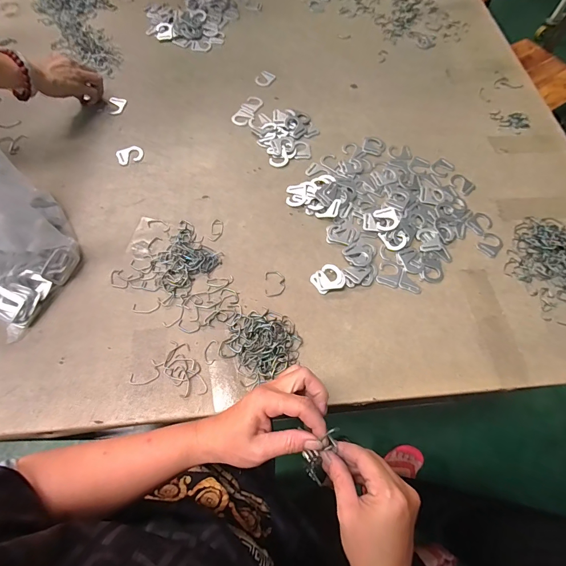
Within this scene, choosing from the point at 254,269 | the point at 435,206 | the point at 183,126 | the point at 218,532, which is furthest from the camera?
the point at 183,126

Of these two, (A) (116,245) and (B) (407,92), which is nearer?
(A) (116,245)

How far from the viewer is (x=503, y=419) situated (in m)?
1.177

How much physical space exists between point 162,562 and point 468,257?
550mm

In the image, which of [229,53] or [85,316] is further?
[229,53]

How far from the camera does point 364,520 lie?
0.268m

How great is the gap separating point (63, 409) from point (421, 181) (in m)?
0.664

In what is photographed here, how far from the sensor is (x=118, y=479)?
30.4 cm

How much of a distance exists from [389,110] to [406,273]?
379 millimetres

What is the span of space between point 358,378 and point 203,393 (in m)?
0.209

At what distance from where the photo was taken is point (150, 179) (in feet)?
1.911

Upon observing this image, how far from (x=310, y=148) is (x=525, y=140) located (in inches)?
17.19

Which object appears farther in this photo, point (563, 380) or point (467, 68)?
point (467, 68)

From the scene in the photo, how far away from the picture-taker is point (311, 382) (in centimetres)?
33.0

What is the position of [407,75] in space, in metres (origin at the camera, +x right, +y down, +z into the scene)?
(0.278, -0.466, 0.740)

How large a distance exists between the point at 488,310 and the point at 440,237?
13.5cm

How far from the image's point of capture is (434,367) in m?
0.459

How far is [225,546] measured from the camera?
32.8 cm

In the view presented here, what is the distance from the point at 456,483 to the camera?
1110 mm

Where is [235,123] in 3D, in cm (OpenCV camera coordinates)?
(-9.3, -31.6, 65.4)

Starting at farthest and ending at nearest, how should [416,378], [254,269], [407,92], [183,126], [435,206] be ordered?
[407,92] → [183,126] → [435,206] → [254,269] → [416,378]

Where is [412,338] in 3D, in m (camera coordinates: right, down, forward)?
(0.187, 0.080, 0.477)

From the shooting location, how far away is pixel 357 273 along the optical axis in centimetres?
50.9
